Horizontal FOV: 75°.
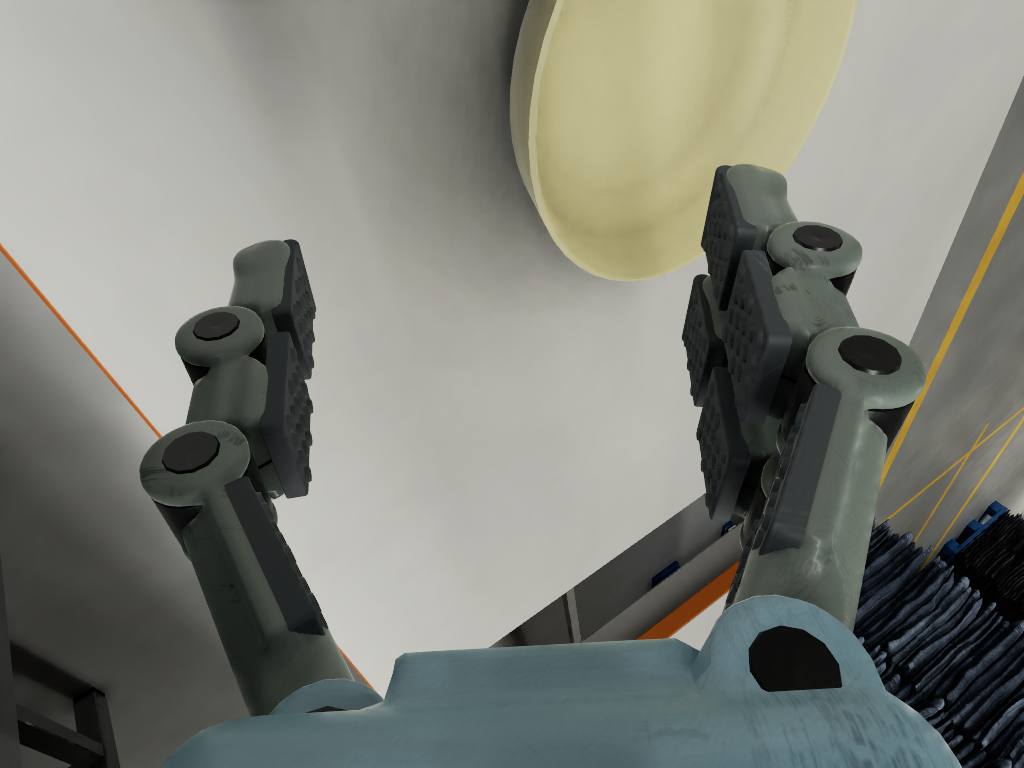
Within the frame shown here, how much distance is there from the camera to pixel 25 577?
112.3 centimetres

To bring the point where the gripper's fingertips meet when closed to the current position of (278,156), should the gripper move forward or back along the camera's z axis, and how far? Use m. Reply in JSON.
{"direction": "forward", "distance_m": 0.053}

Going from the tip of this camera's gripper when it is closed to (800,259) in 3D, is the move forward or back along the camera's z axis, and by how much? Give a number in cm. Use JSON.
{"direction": "back", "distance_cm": 3.7}

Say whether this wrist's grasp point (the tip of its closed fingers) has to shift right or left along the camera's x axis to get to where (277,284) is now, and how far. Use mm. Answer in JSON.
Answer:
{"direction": "left", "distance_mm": 43}

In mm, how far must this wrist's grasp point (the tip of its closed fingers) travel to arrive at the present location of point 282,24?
101

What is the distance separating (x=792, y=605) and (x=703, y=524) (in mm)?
2913

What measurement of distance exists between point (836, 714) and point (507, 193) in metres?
0.224

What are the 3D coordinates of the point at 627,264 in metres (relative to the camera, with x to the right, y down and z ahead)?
(0.047, -0.049, 0.271)

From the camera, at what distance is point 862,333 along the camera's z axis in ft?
0.304

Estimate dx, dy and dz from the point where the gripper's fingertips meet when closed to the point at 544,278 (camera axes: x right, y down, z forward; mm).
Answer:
(16, -24, 146)

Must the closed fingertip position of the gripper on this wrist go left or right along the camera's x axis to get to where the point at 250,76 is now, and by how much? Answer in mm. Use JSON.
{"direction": "left", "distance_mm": 69}

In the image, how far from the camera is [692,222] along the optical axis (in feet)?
0.954

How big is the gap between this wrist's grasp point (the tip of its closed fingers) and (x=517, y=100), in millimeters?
91

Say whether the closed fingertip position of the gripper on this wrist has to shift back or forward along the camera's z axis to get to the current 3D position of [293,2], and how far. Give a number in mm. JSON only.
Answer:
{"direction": "forward", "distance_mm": 32}

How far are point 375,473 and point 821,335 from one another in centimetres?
23.9

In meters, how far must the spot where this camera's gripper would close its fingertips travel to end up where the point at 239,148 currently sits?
0.099

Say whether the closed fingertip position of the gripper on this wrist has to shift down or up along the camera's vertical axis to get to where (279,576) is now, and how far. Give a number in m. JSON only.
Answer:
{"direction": "down", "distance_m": 0.046}

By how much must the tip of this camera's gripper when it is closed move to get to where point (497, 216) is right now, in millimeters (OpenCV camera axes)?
(-4, -42, 112)

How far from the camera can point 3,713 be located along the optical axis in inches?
20.34

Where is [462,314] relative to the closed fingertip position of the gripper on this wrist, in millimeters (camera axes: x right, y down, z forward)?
(-19, -6, 132)
